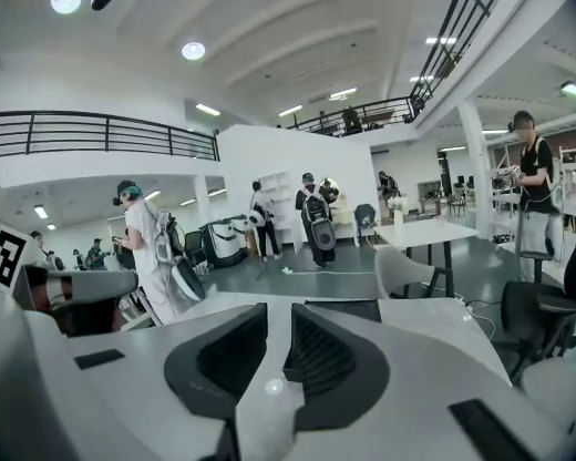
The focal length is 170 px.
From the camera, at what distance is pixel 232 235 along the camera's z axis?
3939mm

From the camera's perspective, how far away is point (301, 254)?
12.190 ft

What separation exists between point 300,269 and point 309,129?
198.38 inches

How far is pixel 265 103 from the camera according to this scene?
21.744 ft

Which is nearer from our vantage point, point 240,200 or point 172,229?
point 172,229

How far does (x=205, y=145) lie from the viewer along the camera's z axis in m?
4.492

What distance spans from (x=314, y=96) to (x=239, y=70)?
12.081ft

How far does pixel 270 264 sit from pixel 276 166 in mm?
2373

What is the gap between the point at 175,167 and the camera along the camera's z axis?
319.9cm

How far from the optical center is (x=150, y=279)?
1.142 metres

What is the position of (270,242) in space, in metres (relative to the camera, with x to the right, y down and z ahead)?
(-0.390, 0.268, 3.789)

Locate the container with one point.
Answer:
(348, 311)

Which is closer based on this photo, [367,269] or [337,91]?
[367,269]

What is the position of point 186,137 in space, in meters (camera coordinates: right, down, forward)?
(-2.681, -2.451, 3.622)

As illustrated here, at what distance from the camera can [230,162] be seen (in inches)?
174.43

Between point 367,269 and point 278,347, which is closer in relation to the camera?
point 278,347

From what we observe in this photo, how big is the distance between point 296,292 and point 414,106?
20.330ft

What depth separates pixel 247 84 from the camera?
17.225ft
